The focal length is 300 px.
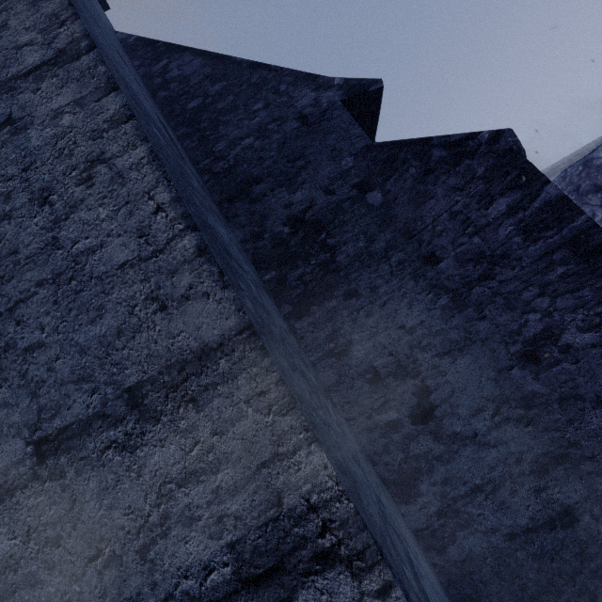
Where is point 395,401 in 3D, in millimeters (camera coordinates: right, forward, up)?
(1123, 3574, -1190)

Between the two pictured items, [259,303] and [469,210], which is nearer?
[259,303]

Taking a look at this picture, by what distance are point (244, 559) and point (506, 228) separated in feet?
12.2

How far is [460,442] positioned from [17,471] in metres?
3.79

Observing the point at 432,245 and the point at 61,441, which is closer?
the point at 61,441

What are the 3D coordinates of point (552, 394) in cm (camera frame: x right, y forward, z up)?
(271, 324, -101)

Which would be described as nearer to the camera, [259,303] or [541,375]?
[259,303]

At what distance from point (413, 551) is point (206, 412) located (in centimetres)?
210

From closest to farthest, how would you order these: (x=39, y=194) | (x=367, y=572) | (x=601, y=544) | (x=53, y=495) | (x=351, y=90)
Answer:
(x=367, y=572) < (x=53, y=495) < (x=39, y=194) < (x=601, y=544) < (x=351, y=90)

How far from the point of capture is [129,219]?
1714mm

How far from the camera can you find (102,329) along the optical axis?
158 cm

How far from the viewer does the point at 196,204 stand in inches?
84.6

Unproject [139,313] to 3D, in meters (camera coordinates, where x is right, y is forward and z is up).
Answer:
(-0.84, 1.57, -0.07)

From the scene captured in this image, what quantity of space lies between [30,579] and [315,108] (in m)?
5.54

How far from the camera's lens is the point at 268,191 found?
443cm

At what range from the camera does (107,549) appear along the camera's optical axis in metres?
1.33

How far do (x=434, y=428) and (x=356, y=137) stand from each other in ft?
13.3

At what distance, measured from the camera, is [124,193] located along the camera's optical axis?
5.77 ft

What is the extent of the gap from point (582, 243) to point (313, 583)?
3.63 metres

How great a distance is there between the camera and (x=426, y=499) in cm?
331

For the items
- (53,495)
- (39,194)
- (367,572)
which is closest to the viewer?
(367,572)

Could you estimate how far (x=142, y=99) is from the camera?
3.02 metres

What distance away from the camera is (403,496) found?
3350mm
